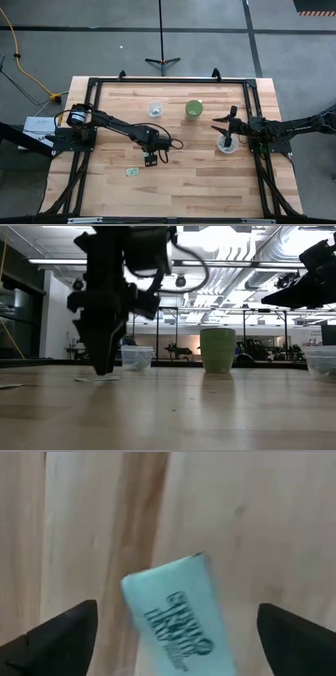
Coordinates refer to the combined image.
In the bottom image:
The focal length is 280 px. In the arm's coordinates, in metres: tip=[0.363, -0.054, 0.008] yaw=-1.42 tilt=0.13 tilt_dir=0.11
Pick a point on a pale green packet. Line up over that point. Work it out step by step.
Pale green packet: pixel (179, 625)
Where the gripper would land: (177, 598)
Gap right in the image ≈ 0.002 m
Gap up in the image ≈ -0.013 m
Image right, in the arm's axes = (cos(yaw), sin(yaw)) = (cos(-1.42), sin(-1.42)) = (0.150, -0.989)
Image up, in the arm's axes = (-sin(yaw), cos(yaw)) = (0.989, 0.150)
Move = gap right × image right + gap up × image up = 0.002 × (0.150, -0.989) + (-0.013) × (0.989, 0.150) = (-0.013, -0.004) m
New position = tip + move = (0.363, -0.054) + (-0.013, -0.004) = (0.350, -0.058) m
Distance to move = √((-0.013)² + (-0.004)²) = 0.014 m
Lined up before moving (within 0.02 m)? 0.014 < 0.02, so yes
